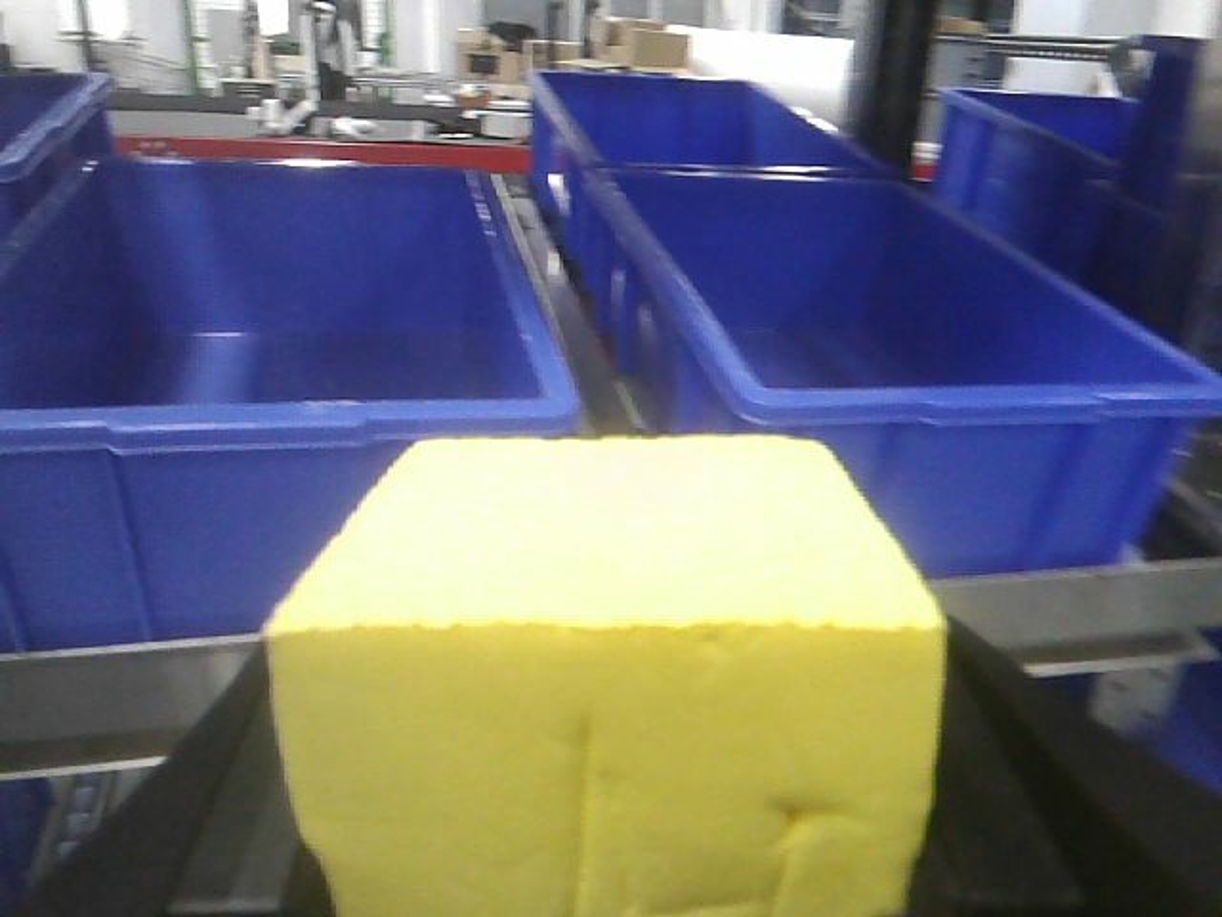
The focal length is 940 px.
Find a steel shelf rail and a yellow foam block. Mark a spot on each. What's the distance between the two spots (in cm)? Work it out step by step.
Steel shelf rail: at (115, 698), depth ≈ 57.8 cm
Yellow foam block: at (608, 669), depth ≈ 7.5 cm
Offset across the image ≈ 33.2 cm
Depth offset = 57.8 − 7.5 = 50.3 cm
Straight-line distance = √(offset across the image² + depth offset²) = √(33.2² + 50.3²) = 60.3 cm
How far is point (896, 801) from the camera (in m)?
0.08
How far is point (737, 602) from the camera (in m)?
0.08
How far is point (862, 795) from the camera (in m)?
0.08
